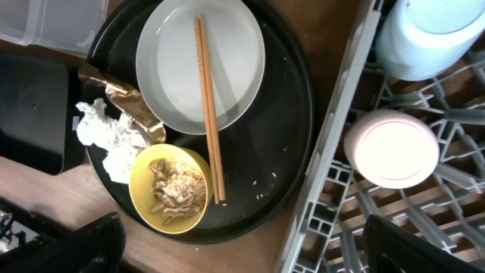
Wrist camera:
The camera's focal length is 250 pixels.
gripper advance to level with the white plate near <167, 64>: 29.0 cm.
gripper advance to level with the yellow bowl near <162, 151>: 22.9 cm.
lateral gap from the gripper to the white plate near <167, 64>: Left: 10.6 cm.
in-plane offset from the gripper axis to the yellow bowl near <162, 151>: Left: 10.9 cm, then down: 8.9 cm.
